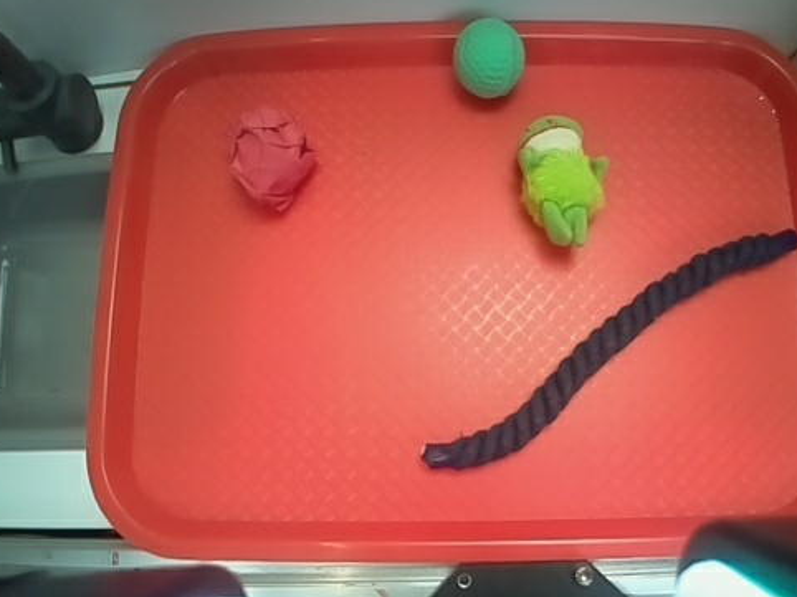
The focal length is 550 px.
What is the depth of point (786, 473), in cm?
29.3
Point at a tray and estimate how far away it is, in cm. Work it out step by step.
Position in the image: (306, 523)
Endpoints: (474, 101), (474, 561)
Size in pixels = 561 - 101 = 460 px
Physical size ≈ 25.5 cm
Depth = focal length * physical size / size in pixels = 550 * 25.5 / 460 = 30.5 cm
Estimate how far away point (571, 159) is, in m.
0.278
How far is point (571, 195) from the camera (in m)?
0.278
